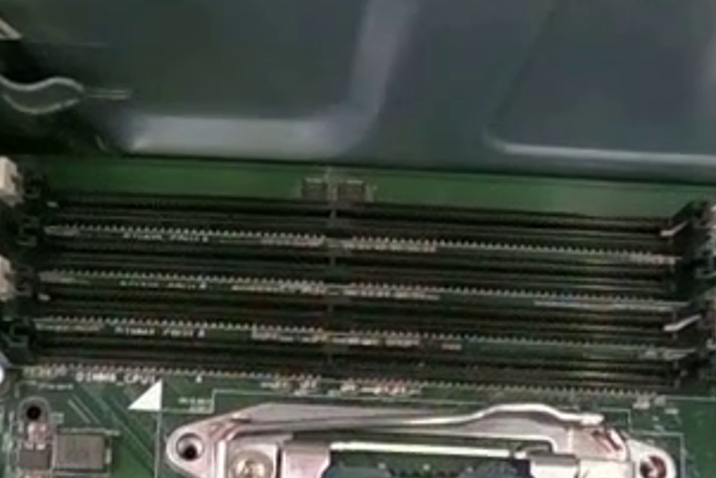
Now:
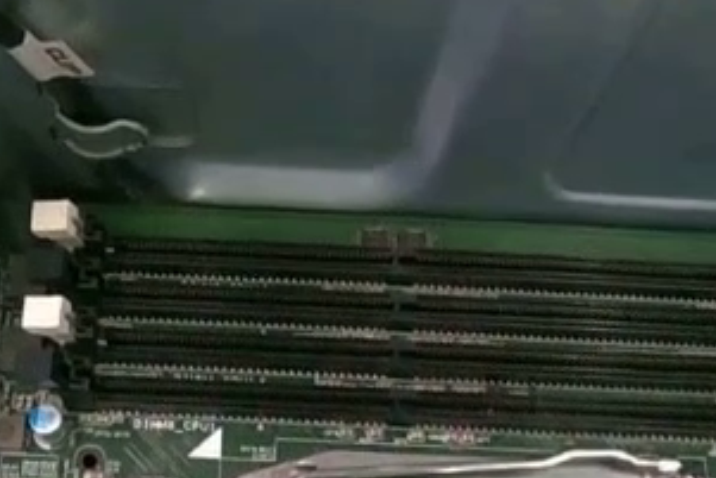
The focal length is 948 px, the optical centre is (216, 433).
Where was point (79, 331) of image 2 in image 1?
[19, 289]
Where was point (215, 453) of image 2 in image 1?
[154, 404]
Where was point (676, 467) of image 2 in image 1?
[599, 420]
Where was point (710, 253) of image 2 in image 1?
[646, 205]
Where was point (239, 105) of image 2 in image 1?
[172, 62]
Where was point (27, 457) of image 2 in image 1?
out of view
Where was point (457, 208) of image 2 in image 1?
[399, 158]
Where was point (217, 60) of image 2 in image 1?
[145, 22]
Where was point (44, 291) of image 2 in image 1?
out of view
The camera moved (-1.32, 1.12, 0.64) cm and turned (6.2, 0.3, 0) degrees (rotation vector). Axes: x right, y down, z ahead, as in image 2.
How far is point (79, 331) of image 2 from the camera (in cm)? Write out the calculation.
Same point in image 1: (19, 289)
Lens distortion: small
Corrected for the turn = (19, 289) rotated by (-6.2, -0.3, 0) degrees = (16, 393)
Shift in x = 16 - 79 = -63 px
Pixels from centre = 16 - 216 = -200 px
Depth = (focal length * move right - pixels from centre * move ahead) / shift = (948 * (-1.32) - (-200) * 0.64) / (-63) = (-1251.36 - (-128)) / (-63) = -1123.36 / (-63) = 17.8 cm
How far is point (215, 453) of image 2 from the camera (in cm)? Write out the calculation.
Same point in image 1: (154, 404)
Lens distortion: small
Corrected for the turn = (154, 404) rotated by (-6.2, -0.3, 0) degrees = (149, 507)
Shift in x = 149 - 215 = -66 px
Pixels from centre = 149 - 216 = -67 px
Depth = (focal length * move right - pixels from centre * move ahead) / shift = (948 * (-1.32) - (-67) * 0.64) / (-66) = (-1251.36 - (-42.88)) / (-66) = -1208.48 / (-66) = 18.3 cm
